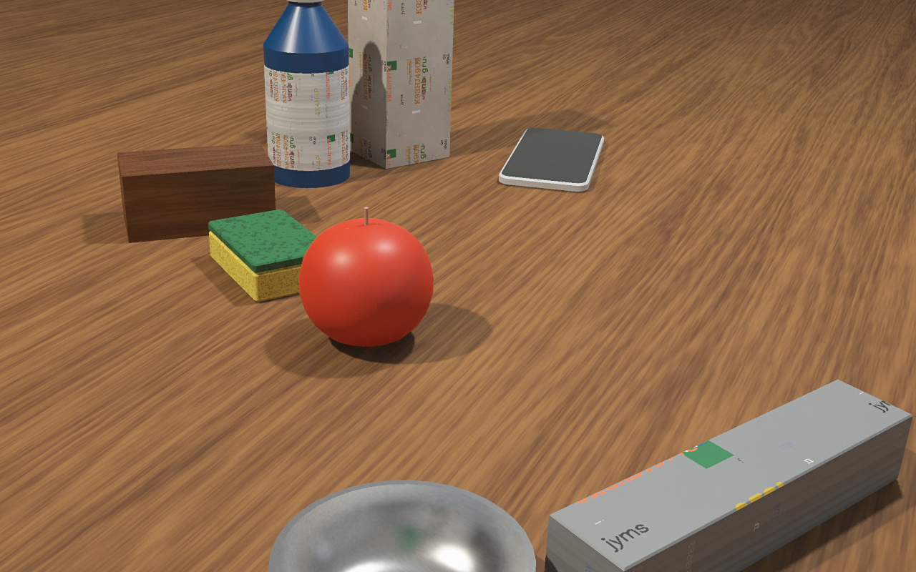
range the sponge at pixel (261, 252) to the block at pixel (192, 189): 11 centimetres
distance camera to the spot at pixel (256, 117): 106 centimetres
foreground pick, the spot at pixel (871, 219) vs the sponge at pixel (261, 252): the sponge at pixel (261, 252)
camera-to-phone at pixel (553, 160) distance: 93 centimetres
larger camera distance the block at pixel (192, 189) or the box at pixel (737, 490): the block
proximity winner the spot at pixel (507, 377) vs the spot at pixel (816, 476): the spot at pixel (816, 476)
